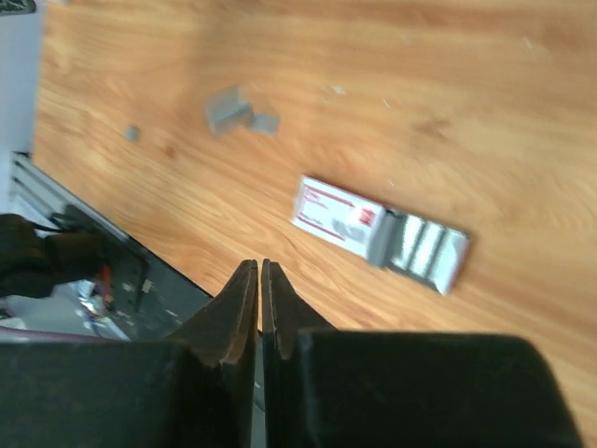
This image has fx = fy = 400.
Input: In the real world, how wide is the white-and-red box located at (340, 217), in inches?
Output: The real-world width of the white-and-red box located at (340, 217) is close to 1.5in.
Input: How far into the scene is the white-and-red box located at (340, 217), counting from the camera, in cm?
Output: In camera coordinates, the white-and-red box located at (340, 217) has a depth of 28.3cm.
